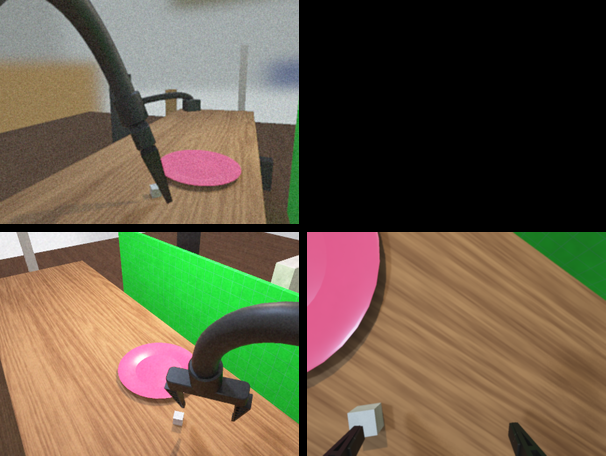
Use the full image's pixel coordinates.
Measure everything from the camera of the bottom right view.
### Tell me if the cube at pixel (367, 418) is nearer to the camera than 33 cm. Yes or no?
Yes

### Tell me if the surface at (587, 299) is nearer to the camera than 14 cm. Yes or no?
No

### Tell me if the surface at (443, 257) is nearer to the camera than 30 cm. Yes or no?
Yes

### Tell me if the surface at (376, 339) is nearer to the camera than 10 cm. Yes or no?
No

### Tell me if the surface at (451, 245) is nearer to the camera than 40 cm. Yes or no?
Yes

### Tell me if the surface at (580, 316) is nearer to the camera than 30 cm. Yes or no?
Yes

